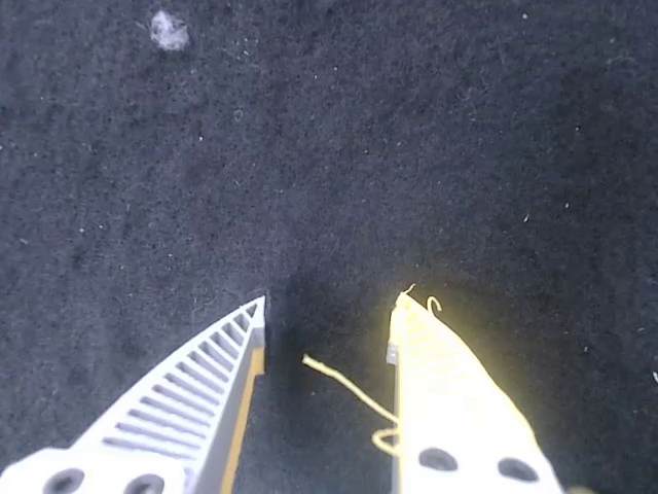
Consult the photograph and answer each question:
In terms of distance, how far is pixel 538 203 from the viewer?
0.469ft

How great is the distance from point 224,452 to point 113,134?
0.10 metres

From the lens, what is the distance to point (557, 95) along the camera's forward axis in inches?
5.67

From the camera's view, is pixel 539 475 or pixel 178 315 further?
pixel 178 315

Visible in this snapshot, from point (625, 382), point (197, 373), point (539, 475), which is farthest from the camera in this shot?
point (625, 382)

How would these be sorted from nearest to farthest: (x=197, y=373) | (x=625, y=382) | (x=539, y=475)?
(x=539, y=475) → (x=197, y=373) → (x=625, y=382)

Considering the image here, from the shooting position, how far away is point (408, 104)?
5.69 inches

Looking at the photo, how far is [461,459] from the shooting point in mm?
73

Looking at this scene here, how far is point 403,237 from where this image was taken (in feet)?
0.47

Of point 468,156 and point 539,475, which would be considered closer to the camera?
point 539,475

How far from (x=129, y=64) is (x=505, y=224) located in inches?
4.94

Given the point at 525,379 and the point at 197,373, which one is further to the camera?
the point at 525,379

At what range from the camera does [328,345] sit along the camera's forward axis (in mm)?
141

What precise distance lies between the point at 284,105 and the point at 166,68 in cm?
3.8

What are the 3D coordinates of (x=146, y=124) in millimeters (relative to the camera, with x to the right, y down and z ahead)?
(-53, -36, 145)

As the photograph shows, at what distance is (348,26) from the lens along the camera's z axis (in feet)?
0.48

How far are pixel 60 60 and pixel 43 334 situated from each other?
0.09m

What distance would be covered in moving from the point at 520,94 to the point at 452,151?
2.7 cm

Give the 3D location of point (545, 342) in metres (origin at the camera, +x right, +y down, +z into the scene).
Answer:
(0.068, 0.030, 0.140)

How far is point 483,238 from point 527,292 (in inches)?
0.82

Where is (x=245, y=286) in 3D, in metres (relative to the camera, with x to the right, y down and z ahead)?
(-0.022, 0.014, 0.142)

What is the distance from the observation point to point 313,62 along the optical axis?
0.476 feet

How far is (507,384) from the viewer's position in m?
0.14
